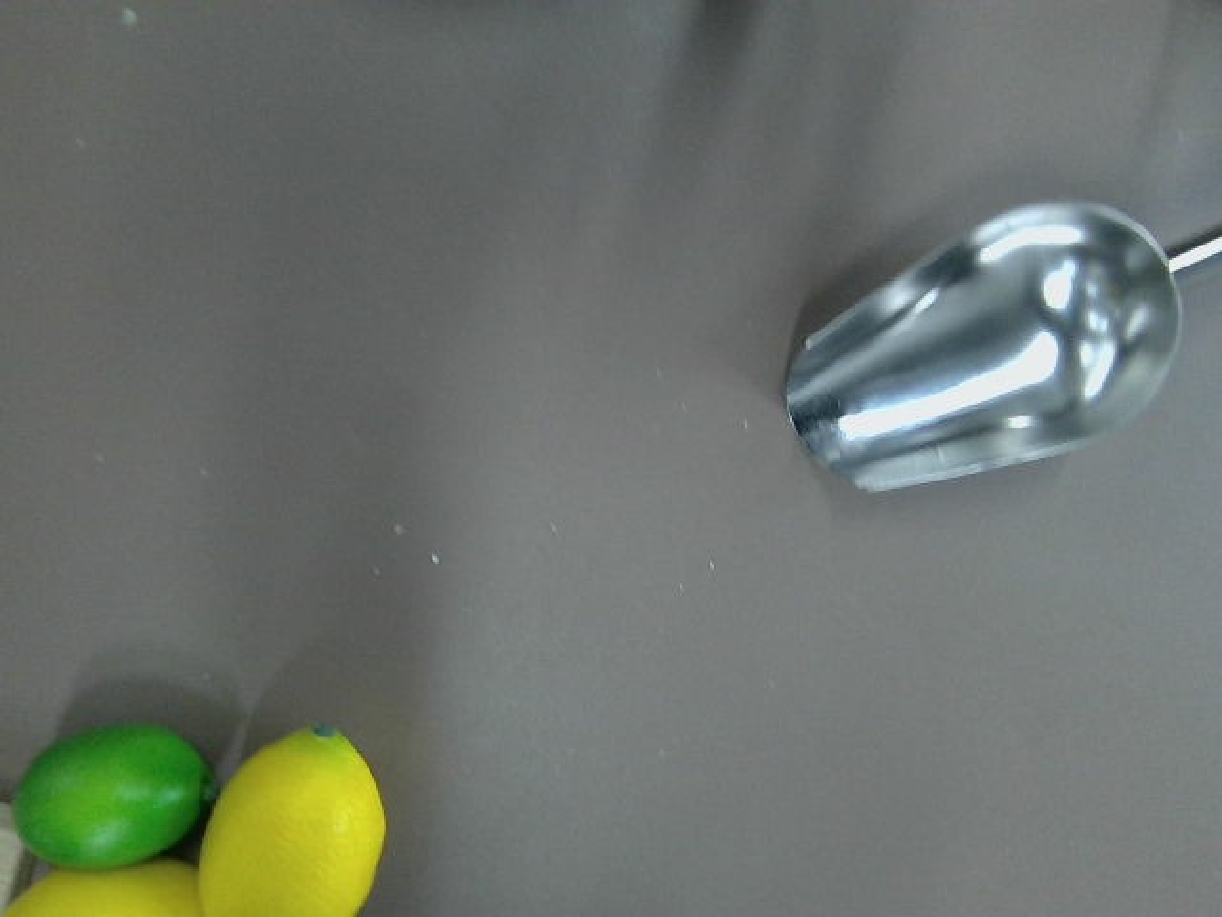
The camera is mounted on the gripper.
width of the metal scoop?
roughly 3.7 in

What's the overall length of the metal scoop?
roughly 6.0 in

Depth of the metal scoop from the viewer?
roughly 13.8 in

